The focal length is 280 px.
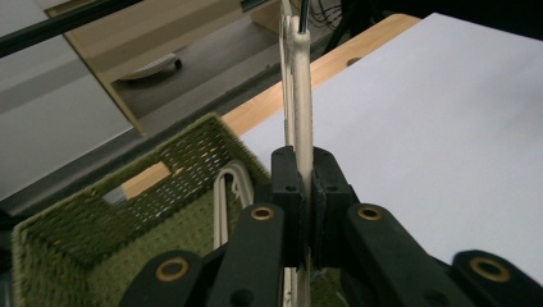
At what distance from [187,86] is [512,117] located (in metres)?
1.596

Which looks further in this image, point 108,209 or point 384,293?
point 108,209

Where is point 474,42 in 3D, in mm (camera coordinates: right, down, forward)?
(420, -227, 566)

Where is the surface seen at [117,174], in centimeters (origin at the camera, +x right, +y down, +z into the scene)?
(-18.2, 2.6, 32.8)

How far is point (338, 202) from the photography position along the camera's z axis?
0.078 metres

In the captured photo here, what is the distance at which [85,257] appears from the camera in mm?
371

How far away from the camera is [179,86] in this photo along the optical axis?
1.722 metres

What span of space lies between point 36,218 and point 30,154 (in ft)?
3.983

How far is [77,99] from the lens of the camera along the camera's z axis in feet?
3.959

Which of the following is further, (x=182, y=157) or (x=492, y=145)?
(x=492, y=145)

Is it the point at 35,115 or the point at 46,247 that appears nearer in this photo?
the point at 46,247

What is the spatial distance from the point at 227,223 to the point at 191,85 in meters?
1.484

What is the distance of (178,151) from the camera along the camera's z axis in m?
0.364

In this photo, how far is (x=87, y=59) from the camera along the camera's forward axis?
1.170 m

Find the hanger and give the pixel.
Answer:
[302,82]

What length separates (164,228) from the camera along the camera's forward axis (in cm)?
39.8

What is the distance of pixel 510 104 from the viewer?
0.448 meters

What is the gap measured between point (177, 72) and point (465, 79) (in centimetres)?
169.6

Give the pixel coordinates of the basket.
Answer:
[90,236]
